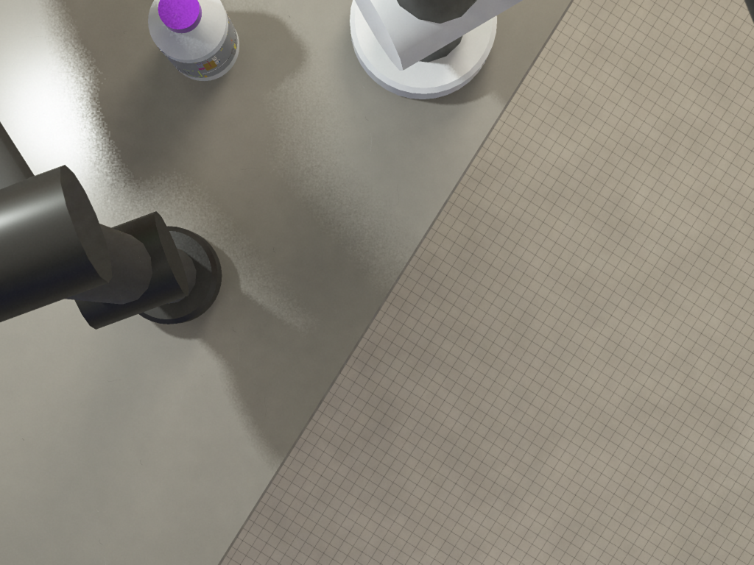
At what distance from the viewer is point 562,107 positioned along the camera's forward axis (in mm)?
1703

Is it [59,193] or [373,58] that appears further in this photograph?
[373,58]

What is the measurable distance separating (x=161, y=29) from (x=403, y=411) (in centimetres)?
90.2

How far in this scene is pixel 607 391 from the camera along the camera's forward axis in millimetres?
1697

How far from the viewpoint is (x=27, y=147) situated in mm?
1002

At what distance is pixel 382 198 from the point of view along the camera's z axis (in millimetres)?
1001

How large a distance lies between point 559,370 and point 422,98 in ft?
2.585

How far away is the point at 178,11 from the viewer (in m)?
0.876

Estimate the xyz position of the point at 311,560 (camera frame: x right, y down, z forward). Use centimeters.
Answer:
(-9.1, 39.0, 169.4)

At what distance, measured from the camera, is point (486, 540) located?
1694 millimetres

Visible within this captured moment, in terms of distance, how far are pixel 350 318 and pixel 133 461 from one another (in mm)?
214

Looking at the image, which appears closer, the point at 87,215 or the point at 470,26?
the point at 87,215

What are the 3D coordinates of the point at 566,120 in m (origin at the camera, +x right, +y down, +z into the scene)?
(0.267, -0.229, 1.703)

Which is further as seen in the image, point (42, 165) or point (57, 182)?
point (42, 165)

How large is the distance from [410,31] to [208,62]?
196 mm

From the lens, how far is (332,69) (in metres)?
1.003

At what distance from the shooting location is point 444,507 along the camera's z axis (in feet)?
5.561

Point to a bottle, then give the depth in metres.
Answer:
(194, 37), 0.897 metres
